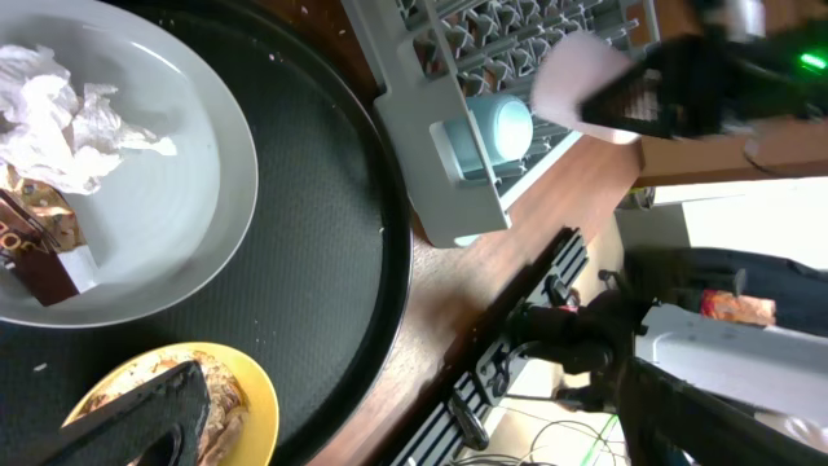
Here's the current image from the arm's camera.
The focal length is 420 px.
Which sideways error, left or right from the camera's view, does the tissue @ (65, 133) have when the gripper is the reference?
left
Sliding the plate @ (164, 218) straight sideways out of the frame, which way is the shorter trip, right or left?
left
